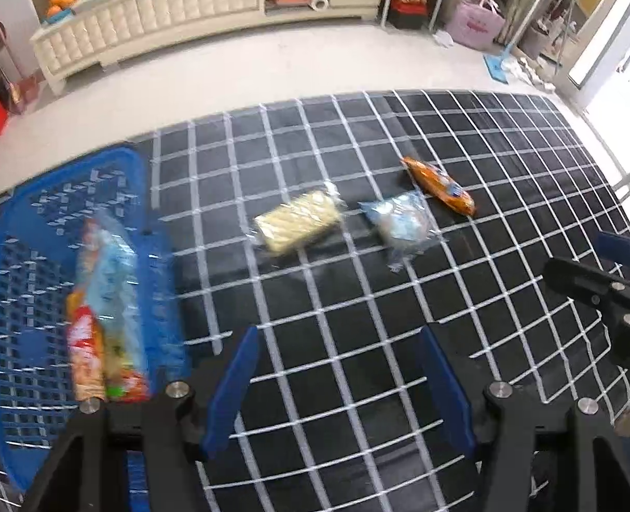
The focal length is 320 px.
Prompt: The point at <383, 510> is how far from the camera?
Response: The point at <383, 510> sits 22 centimeters from the camera.

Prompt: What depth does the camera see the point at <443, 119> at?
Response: The point at <443, 119> lies at roughly 41 centimeters from the camera.

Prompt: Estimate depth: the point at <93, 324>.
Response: The point at <93, 324> lies at roughly 24 centimeters from the camera.

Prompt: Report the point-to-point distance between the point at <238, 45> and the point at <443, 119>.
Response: Going straight from the point at <238, 45> to the point at <443, 119> covers 118 centimeters.

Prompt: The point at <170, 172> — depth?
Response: The point at <170, 172> lies at roughly 35 centimeters from the camera.

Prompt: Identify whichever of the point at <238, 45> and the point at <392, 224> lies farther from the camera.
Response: As for the point at <238, 45> and the point at <392, 224>, the farther away is the point at <238, 45>.

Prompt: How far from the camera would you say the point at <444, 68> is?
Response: From the lens, the point at <444, 68> is about 118 centimeters away.

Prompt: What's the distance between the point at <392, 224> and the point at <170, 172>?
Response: Measured in 3D, the distance from the point at <392, 224> to the point at <170, 172> is 27 centimeters.

